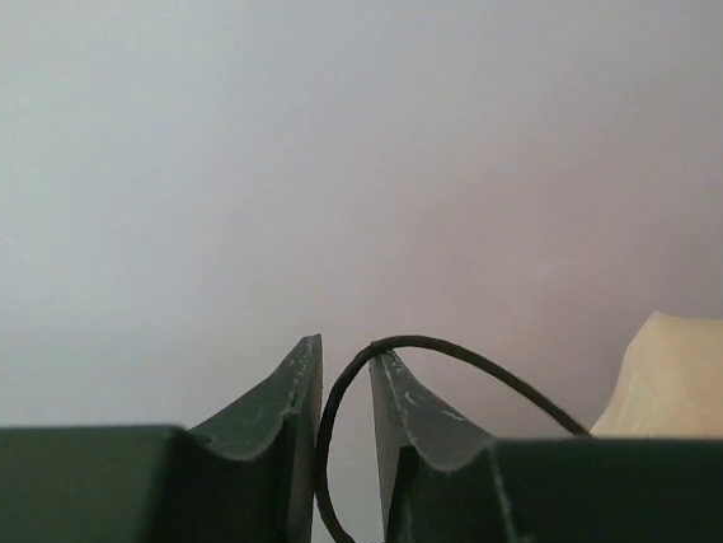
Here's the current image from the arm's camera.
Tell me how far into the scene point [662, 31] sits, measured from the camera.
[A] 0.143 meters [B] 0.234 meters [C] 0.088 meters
[B]
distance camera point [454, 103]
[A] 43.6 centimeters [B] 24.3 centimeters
[B]
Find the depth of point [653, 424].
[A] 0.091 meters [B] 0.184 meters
[B]
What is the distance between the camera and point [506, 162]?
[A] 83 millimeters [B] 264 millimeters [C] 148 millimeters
[B]
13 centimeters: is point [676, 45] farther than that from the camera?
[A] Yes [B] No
[A]
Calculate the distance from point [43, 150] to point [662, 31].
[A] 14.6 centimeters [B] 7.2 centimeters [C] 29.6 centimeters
[C]
